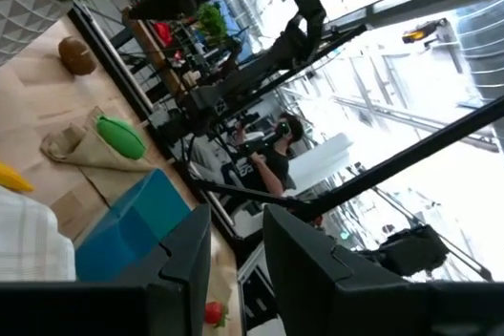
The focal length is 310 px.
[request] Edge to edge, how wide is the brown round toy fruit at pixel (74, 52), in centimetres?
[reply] 5 cm
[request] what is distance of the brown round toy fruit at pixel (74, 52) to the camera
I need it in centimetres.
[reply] 50 cm
